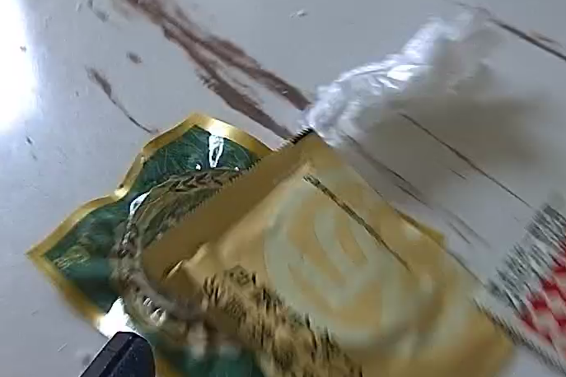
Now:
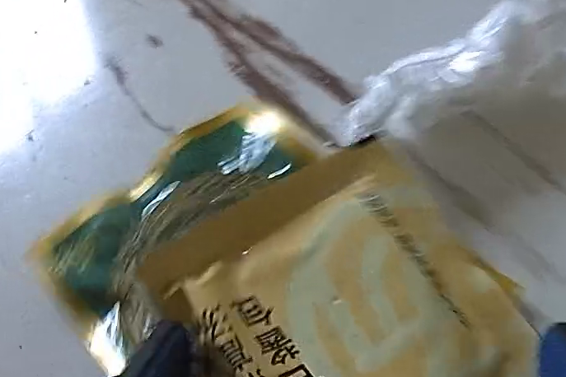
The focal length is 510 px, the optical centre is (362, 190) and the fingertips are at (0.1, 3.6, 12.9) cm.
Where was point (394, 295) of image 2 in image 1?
[348, 249]
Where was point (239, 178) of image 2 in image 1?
[211, 172]
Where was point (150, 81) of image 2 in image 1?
[133, 92]
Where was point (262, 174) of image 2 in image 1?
[230, 168]
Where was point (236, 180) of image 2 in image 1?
[208, 175]
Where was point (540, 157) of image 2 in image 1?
[464, 150]
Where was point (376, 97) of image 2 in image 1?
[330, 101]
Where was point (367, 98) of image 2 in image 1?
[322, 102]
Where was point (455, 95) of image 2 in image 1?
[393, 100]
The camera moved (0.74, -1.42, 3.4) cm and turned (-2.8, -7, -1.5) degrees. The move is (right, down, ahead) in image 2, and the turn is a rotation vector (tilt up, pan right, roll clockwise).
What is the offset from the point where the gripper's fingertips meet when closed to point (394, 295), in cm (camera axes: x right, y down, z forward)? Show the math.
Same point in image 1: (348, 249)
Lens distortion: small
Without the rotation = (348, 249) rotated by (2.8, 7, 1.5) degrees = (409, 224)
Parallax in y = 224 − 295 = -71 px
Pixels from centre = 224 − 190 = 34 px
Depth = (focal length × move down − pixels from centre × move ahead) / parallax = (510 × (-1.42) − 34 × 3.4) / (-71) = (-724.2 − 115.6) / (-71) = -839.8 / (-71) = 11.8 cm
Right of the camera = (x − centre x) × depth / focal length = (394 − 362) × 11.8 / 510 = 0.7 cm
Down from the camera = (y − centre y) × depth / focal length = (295 − 190) × 11.8 / 510 = 2.4 cm
Offset = (right, down, depth) − fingertips = (0.7, 2.4, 11.8) − (0.1, 3.6, 12.9) = (0.6, -1.2, -1.1) cm
Between the fingers? maybe
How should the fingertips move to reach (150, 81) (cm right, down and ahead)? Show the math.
Same point in image 1: (133, 92)
Lens distortion: too large to triangulate
Depth by eye ≈ 17.9 cm
Right of the camera ≈ -8.1 cm
Down from the camera ≈ -4.2 cm
Offset = (right, down, depth) − fingertips = (-8.1, -4.2, 17.9) − (0.1, 3.6, 12.9) = (-8.2, -7.8, 5.0) cm
Between the fingers? no
